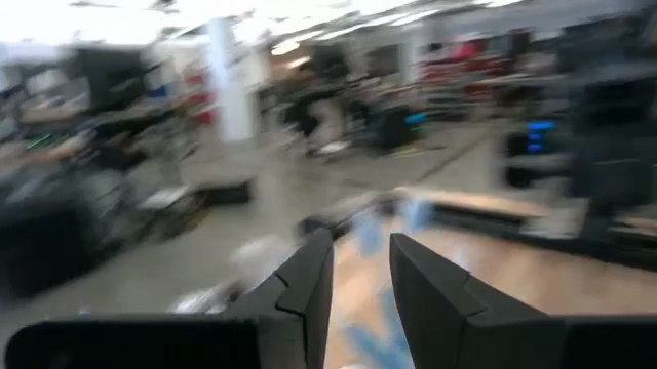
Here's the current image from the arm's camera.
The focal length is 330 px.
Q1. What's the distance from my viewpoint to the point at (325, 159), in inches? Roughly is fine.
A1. 179 in

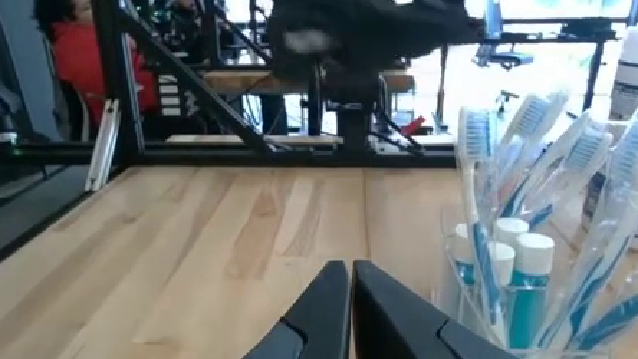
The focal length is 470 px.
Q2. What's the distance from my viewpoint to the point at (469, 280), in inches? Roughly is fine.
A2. 11 in

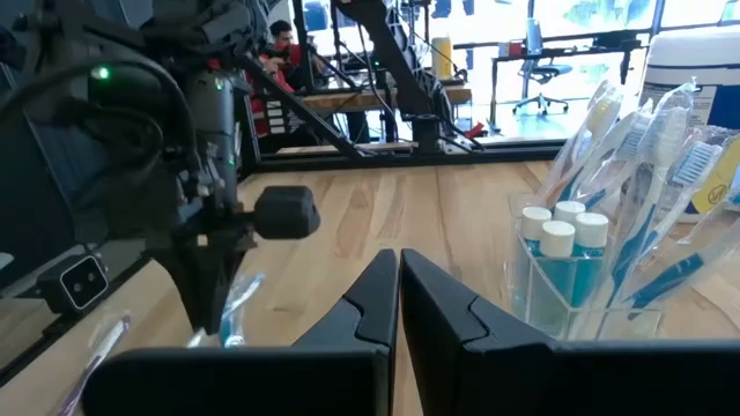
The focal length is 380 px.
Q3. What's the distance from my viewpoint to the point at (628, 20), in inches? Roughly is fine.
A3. 132 in

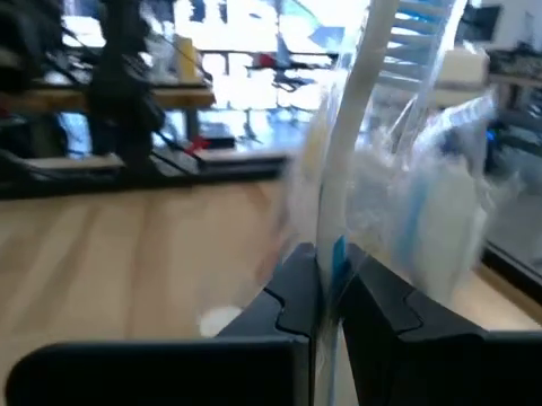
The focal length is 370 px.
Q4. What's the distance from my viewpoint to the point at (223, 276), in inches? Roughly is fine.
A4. 14 in

